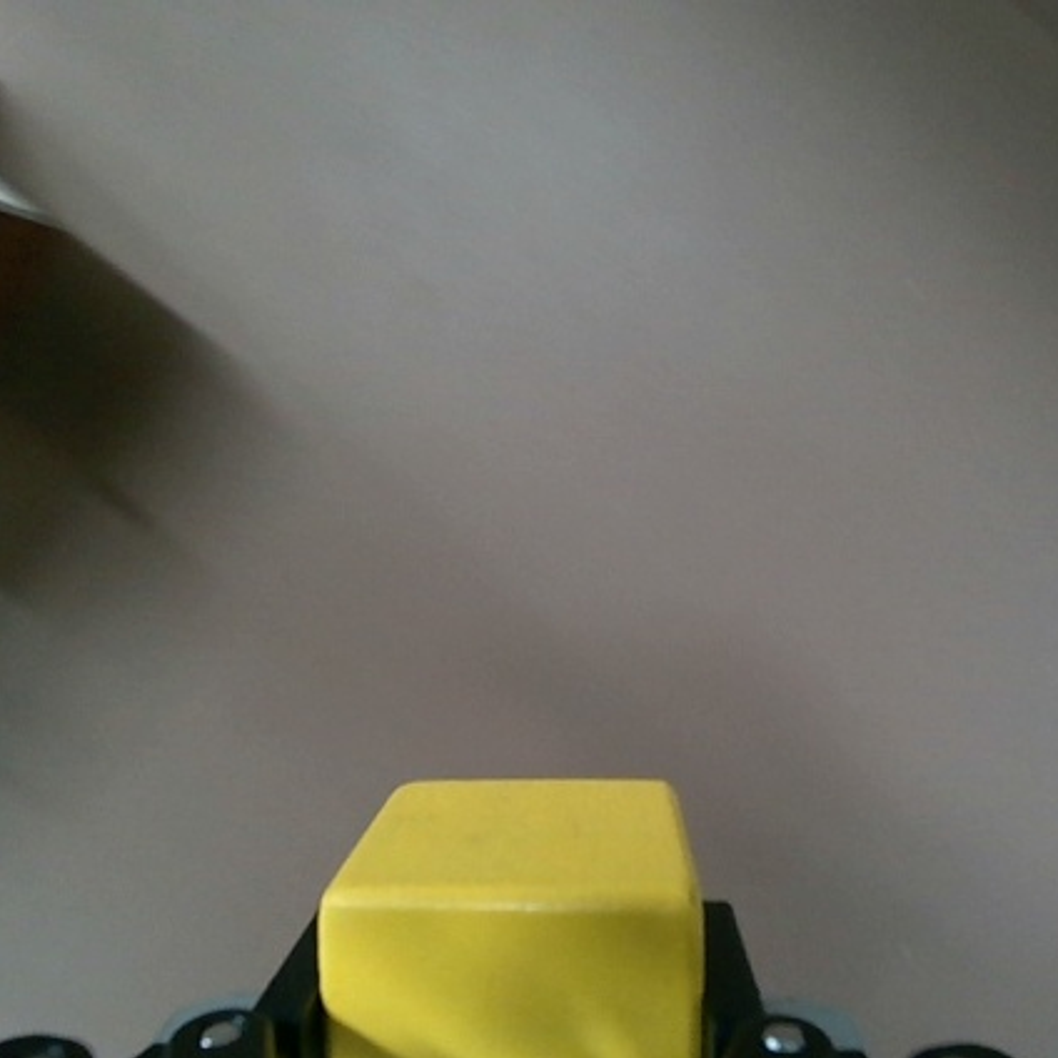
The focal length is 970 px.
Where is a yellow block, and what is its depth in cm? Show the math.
Position in the image: (510, 924)
Edges: (323, 989), (699, 989)
Size in the image = 699 - 323 = 376 px
True size ≈ 4.7 cm
Depth = focal length * true size / size in the image = 970 * 4.7 / 376 = 12.1 cm
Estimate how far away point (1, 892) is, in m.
0.534
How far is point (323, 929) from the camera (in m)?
0.122
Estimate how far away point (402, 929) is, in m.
0.120
